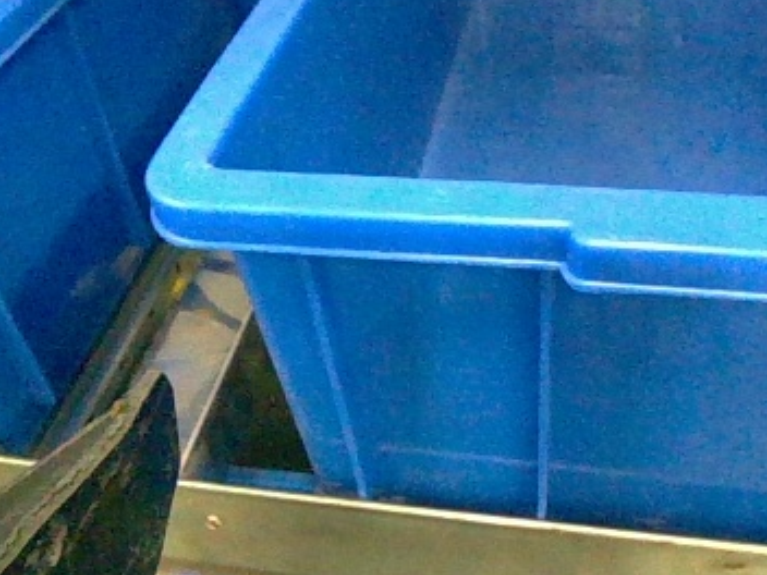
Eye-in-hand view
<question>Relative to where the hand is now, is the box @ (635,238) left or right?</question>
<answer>right</answer>
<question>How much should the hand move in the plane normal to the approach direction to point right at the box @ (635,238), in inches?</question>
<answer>1.3 right, 1.3 down</answer>
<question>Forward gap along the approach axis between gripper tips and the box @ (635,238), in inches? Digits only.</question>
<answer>3.8</answer>
